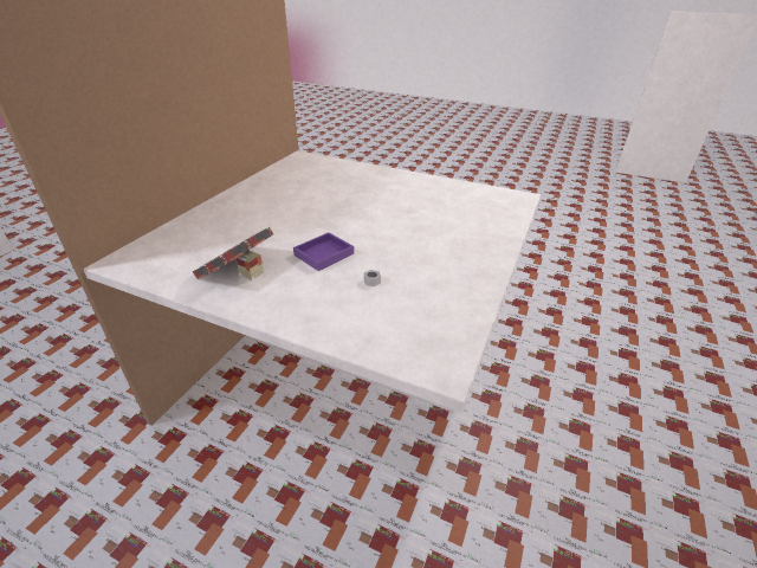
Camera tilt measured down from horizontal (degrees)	36°
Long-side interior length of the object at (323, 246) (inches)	4 inches
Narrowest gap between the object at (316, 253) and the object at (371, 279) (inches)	4 inches
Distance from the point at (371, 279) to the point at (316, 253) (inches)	8 inches
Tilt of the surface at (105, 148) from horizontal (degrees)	90°
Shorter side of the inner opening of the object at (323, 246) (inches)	4 inches
